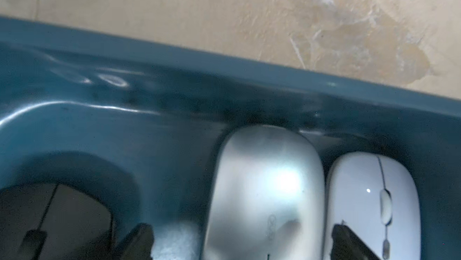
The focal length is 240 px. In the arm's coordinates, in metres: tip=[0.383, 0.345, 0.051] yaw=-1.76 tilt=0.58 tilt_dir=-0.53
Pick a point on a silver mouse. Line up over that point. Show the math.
Silver mouse: pixel (263, 237)
Where the gripper would land: (241, 234)
Offset right in the picture ≈ 0.009 m
Offset up in the picture ≈ -0.001 m
Picture right, in the arm's axes = (cos(yaw), sin(yaw)) = (cos(-1.76), sin(-1.76)) = (-0.188, -0.982)
Picture up, in the arm's axes = (-sin(yaw), cos(yaw)) = (0.982, -0.188)
Move = offset right · picture right + offset up · picture up = 0.009 · (-0.188, -0.982) + (-0.001) · (0.982, -0.188) = (-0.003, -0.009) m
Goal = tip + move = (0.383, 0.345) + (-0.003, -0.009) = (0.380, 0.336) m
Length of the move = √((-0.003)² + (-0.009)²) = 0.009 m
Lined up before the move (within 0.02 m)? 0.009 < 0.02, so yes
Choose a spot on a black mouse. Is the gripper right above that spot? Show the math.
Black mouse: pixel (35, 240)
Where the gripper would land: (241, 234)
Offset right in the picture ≈ -0.079 m
Offset up in the picture ≈ 0.002 m
Picture right, in the arm's axes = (cos(yaw), sin(yaw)) = (cos(-1.76), sin(-1.76)) = (-0.188, -0.982)
Picture up, in the arm's axes = (-sin(yaw), cos(yaw)) = (0.982, -0.188)
Move = offset right · picture right + offset up · picture up = -0.079 · (-0.188, -0.982) + 0.002 · (0.982, -0.188) = (0.017, 0.077) m
Goal = tip + move = (0.383, 0.345) + (0.017, 0.077) = (0.400, 0.422) m
Length of the move = √(0.017² + 0.077²) = 0.079 m
Lined up (within 0.02 m)? 0.079 ≥ 0.02, so no
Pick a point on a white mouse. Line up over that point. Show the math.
White mouse: pixel (373, 199)
Where the gripper would land: (241, 234)
Offset right in the picture ≈ 0.069 m
Offset up in the picture ≈ 0.009 m
Picture right, in the arm's axes = (cos(yaw), sin(yaw)) = (cos(-1.76), sin(-1.76)) = (-0.188, -0.982)
Picture up, in the arm's axes = (-sin(yaw), cos(yaw)) = (0.982, -0.188)
Move = offset right · picture right + offset up · picture up = 0.069 · (-0.188, -0.982) + 0.009 · (0.982, -0.188) = (-0.004, -0.069) m
Goal = tip + move = (0.383, 0.345) + (-0.004, -0.069) = (0.379, 0.276) m
Length of the move = √((-0.004)² + (-0.069)²) = 0.069 m
Lined up before the move (within 0.02 m)? 0.069 ≥ 0.02, so no
